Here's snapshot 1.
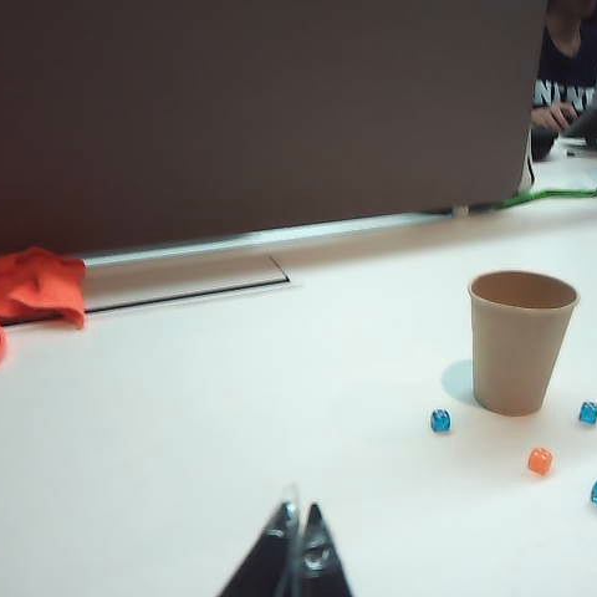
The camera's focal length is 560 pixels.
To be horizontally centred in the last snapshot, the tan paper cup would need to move left.
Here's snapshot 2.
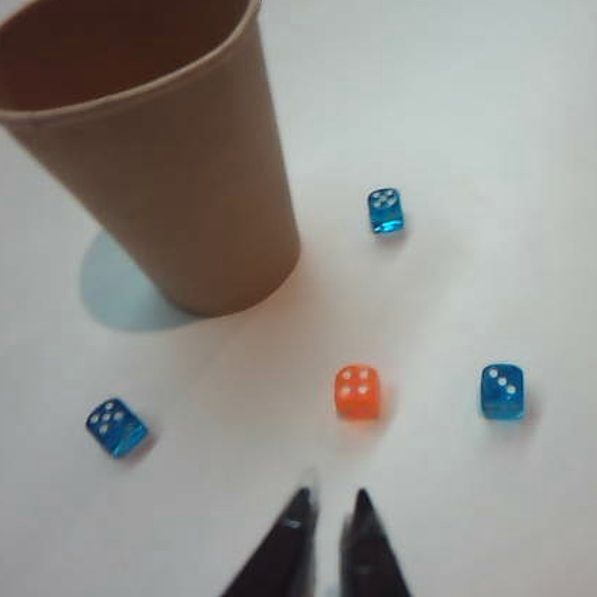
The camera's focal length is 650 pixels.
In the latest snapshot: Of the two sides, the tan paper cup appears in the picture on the left.
